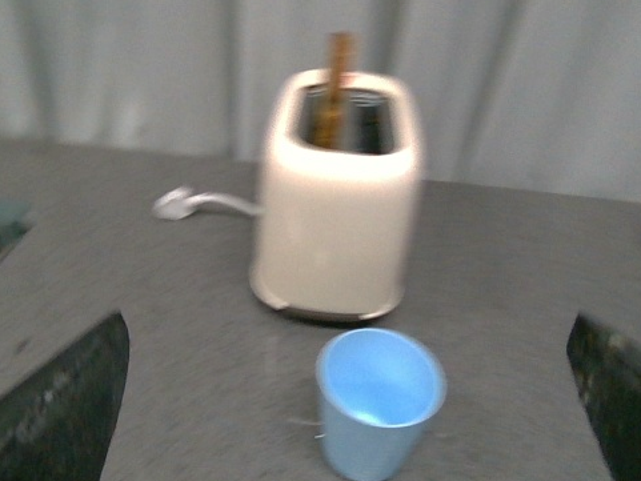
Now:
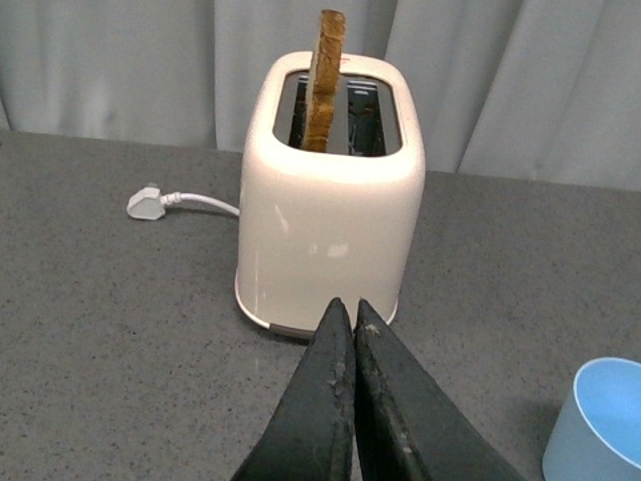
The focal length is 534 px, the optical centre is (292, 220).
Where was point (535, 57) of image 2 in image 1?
[526, 76]
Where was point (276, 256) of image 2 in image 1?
[290, 243]
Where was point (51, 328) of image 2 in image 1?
[91, 307]
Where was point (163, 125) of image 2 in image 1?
[188, 137]
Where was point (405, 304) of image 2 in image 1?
[406, 294]
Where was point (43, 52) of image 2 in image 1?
[83, 70]
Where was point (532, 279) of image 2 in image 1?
[523, 275]
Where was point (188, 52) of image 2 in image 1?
[213, 71]
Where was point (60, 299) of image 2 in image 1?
[98, 284]
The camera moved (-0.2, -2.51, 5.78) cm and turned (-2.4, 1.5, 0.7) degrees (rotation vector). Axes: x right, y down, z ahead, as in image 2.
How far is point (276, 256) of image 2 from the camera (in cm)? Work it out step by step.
Same point in image 1: (290, 243)
Lens distortion: small
Corrected for the turn = (290, 243) rotated by (2.4, -1.5, -0.7) degrees = (276, 221)
Disparity in y = 221 - 256 = -35 px
Pixels from centre = 221 - 220 = 1 px
Depth = (focal length × move down - pixels from centre × move ahead) / disparity = (534 × (-2.51) - 1 × 5.78) / (-35) = (-1340.34 - 5.78) / (-35) = -1346.12 / (-35) = 38.5 cm
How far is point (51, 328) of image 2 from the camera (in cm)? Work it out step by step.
Same point in image 1: (91, 307)
Lens distortion: small
Corrected for the turn = (91, 307) rotated by (2.4, -1.5, -0.7) degrees = (77, 287)
Disparity in y = 287 - 328 = -41 px
Pixels from centre = 287 - 220 = 67 px
Depth = (focal length × move down - pixels from centre × move ahead) / disparity = (534 × (-2.51) - 67 × 5.78) / (-41) = (-1340.34 - 387.26) / (-41) = -1727.6 / (-41) = 42.1 cm
